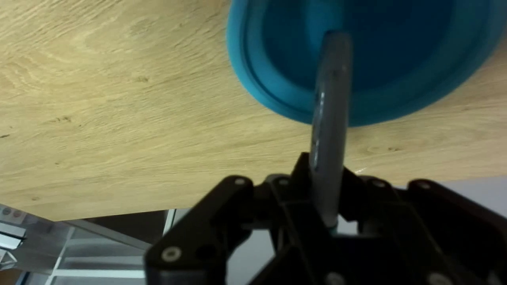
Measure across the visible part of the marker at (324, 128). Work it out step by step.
Actual size ≈ 1.4 cm
Endpoints: (312, 127), (346, 131)
Size in the image = √((346 − 312)² + (131 − 127)²) = 34 px
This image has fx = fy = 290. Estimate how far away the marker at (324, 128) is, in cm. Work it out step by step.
Depth = focal length × actual size ÷ size in the image = 290 × 1.4 ÷ 34 = 11.9 cm
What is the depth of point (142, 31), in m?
0.202
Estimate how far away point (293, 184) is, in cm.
12.5
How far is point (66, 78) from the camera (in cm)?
24.9
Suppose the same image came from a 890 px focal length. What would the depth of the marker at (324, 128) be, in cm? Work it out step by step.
Depth = focal length × actual size ÷ size in the image = 890 × 1.4 ÷ 34 = 36.6 cm
